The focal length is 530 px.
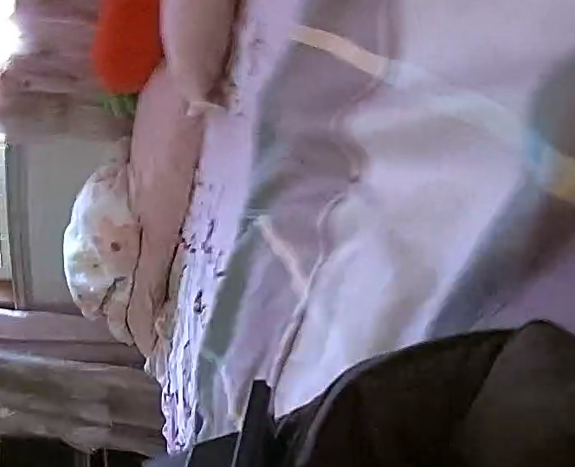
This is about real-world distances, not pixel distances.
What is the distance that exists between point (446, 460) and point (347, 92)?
1.028ft

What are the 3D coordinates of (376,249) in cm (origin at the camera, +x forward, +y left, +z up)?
(30.2, -5.0, -0.9)

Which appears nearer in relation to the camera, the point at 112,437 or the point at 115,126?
the point at 115,126

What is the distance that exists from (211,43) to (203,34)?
2.0 cm

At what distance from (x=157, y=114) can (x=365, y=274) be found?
2.690 ft

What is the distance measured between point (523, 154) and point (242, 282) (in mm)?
418

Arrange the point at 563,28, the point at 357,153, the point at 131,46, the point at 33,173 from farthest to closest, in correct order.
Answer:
the point at 33,173 > the point at 131,46 > the point at 357,153 > the point at 563,28

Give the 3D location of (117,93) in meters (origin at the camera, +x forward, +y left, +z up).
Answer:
(1.144, 0.387, 0.320)

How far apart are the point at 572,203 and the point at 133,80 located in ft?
3.573

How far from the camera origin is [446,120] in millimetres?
247

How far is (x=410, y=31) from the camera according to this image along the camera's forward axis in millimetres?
288

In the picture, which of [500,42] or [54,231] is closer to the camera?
[500,42]

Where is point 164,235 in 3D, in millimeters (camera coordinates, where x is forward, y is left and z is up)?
(1047, 244, -2)

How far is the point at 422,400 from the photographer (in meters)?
0.087

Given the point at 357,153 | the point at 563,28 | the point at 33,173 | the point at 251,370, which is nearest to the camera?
the point at 563,28

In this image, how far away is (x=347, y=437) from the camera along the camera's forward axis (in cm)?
8.5

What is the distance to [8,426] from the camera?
1.536m

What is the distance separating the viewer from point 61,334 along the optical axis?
160.0 centimetres

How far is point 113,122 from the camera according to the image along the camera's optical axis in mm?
1261

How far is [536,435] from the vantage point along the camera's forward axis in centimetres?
7.3

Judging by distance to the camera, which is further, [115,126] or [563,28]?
[115,126]

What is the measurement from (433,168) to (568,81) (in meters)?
0.093

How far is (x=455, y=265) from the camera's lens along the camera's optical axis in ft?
0.743
